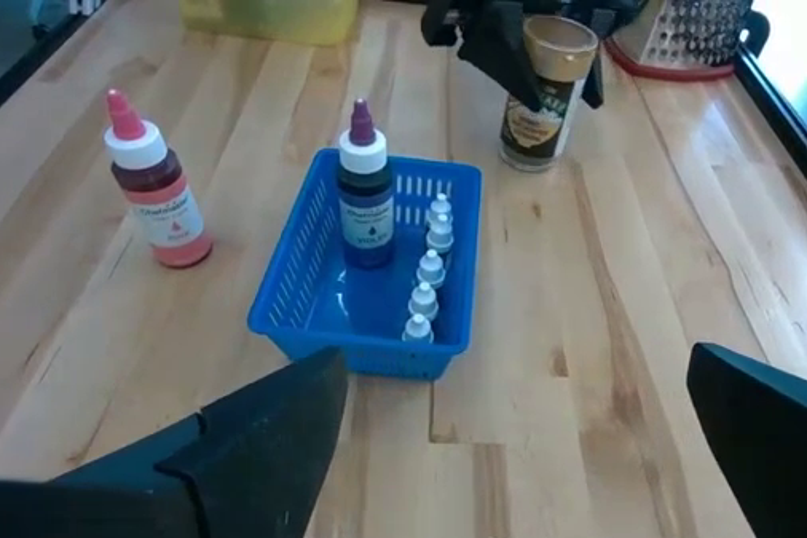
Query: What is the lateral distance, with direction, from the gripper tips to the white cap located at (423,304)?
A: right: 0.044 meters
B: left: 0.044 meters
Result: B: left: 0.044 meters
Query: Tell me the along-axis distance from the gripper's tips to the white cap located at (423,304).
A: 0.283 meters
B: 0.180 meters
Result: B: 0.180 meters
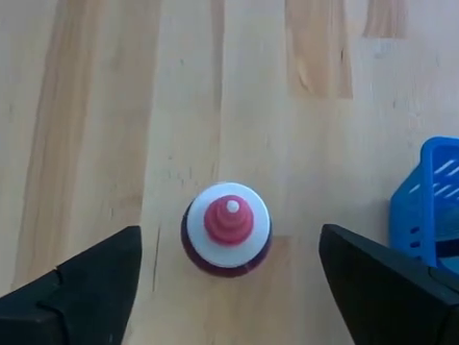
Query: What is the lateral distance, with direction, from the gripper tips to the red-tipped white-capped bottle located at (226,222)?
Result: left: 0.005 meters
